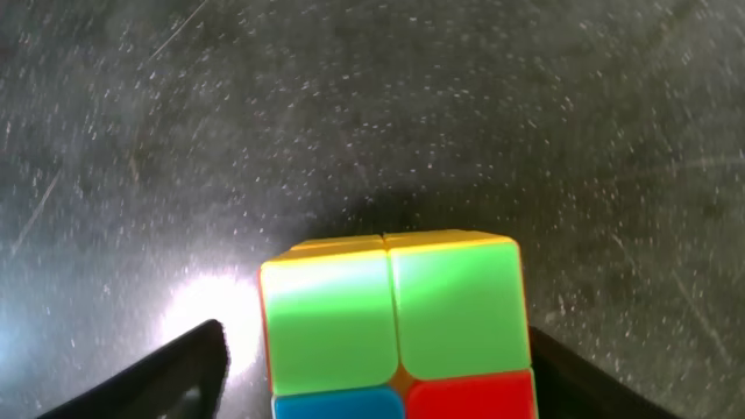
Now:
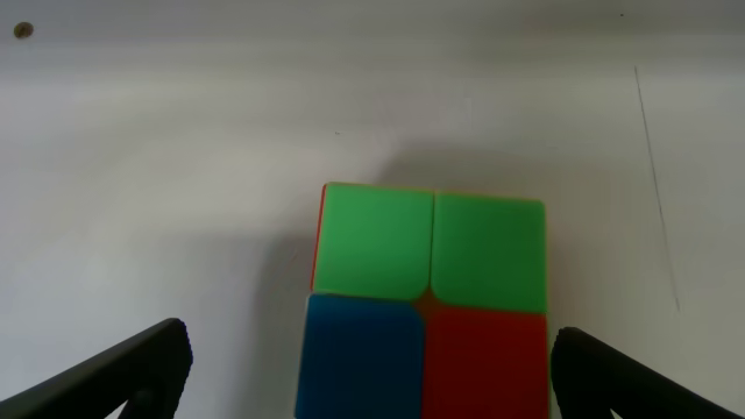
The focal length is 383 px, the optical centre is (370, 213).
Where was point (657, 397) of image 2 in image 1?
on the gripper
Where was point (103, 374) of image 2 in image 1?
on the gripper
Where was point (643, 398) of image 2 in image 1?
on the gripper
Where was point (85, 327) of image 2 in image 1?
out of view
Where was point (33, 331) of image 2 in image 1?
out of view
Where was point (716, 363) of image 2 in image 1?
out of view
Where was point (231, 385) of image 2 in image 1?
out of view
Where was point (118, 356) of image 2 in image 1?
on the gripper
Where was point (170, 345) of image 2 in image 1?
on the gripper
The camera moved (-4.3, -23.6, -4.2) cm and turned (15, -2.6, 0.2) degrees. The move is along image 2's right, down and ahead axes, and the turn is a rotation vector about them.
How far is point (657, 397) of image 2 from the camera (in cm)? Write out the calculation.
Same point in image 1: it moves with the camera, so can't triangulate
Estimated depth ≈ 6.6 cm
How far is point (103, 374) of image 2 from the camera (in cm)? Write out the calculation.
Same point in image 1: it moves with the camera, so can't triangulate
Estimated depth ≈ 7.0 cm
